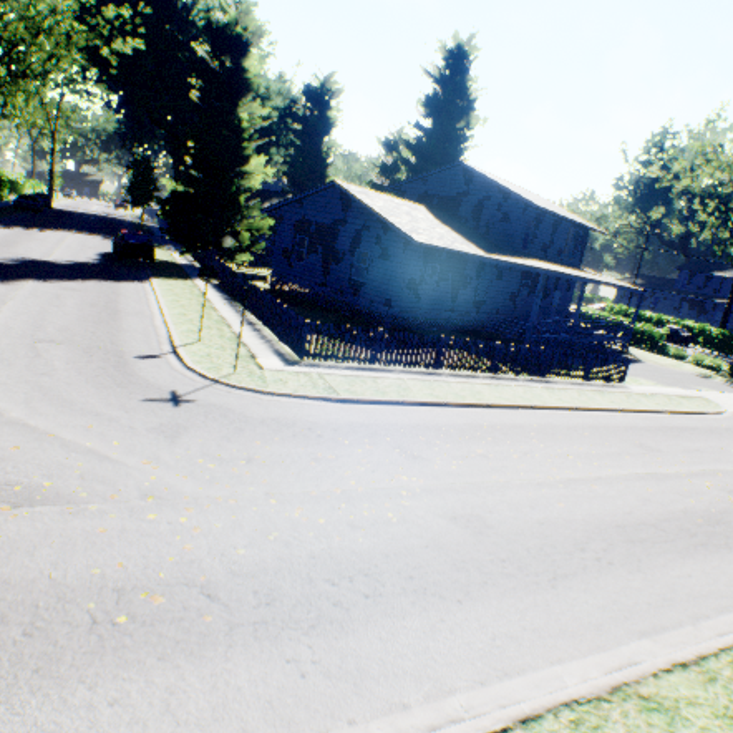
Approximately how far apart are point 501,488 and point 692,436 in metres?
10.2

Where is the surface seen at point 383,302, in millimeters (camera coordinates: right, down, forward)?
(940, -3206, 25967)

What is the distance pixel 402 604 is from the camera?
254 inches

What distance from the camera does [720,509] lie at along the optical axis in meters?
11.0

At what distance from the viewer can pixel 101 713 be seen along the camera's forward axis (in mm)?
4617

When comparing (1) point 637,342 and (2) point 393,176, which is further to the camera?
(2) point 393,176

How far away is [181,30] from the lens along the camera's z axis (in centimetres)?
5290

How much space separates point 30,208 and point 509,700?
59.9 m

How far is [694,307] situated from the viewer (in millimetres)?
71897

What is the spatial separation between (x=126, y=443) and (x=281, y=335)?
9787 mm

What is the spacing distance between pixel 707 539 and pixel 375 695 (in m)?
7.57

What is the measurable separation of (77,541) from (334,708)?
366 cm

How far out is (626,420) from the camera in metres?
17.1

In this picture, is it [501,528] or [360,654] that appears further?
[501,528]

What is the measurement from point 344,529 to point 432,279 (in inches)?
826

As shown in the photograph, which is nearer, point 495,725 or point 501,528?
point 495,725

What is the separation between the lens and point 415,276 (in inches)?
1032

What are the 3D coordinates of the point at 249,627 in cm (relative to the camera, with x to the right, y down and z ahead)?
(-118, 268, 574)

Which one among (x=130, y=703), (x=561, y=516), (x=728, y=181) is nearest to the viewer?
(x=130, y=703)

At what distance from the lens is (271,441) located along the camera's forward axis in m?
10.3

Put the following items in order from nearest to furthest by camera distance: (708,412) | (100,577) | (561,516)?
(100,577) < (561,516) < (708,412)

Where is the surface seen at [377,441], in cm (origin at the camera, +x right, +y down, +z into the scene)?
(27, 156, 1134)

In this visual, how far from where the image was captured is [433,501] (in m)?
9.12
